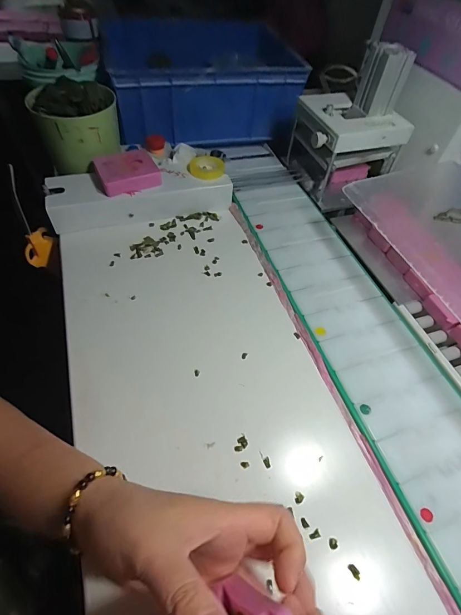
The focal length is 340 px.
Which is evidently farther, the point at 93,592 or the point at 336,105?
the point at 336,105

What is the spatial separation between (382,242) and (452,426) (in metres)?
0.260

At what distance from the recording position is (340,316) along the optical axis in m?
0.407

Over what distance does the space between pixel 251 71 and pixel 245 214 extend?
0.246 m

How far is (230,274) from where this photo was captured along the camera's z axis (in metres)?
0.448

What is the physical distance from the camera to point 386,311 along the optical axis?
418 millimetres

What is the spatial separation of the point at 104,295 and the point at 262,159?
1.291ft

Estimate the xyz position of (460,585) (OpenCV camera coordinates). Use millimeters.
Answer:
(177, 214, 260)

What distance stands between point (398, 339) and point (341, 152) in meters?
0.279

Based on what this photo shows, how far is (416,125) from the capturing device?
1.652ft

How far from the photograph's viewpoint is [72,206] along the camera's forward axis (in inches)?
17.52

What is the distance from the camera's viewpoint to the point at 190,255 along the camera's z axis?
1.522 feet

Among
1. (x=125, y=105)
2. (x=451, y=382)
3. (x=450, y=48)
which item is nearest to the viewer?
(x=451, y=382)

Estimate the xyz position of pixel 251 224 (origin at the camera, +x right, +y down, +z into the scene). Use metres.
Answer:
(0.031, -0.122, 0.500)

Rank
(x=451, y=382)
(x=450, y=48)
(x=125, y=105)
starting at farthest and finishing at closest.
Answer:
(x=125, y=105), (x=450, y=48), (x=451, y=382)

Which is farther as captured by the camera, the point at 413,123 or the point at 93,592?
the point at 413,123

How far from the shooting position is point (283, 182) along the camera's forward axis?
0.572 metres

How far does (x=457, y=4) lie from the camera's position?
430 millimetres

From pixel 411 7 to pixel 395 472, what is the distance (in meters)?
0.619

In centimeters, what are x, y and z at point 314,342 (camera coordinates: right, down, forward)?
(9.6, 4.0, 38.6)

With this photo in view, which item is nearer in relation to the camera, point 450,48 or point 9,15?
point 450,48

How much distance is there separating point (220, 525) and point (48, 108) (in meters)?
0.505

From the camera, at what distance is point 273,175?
22.76 inches
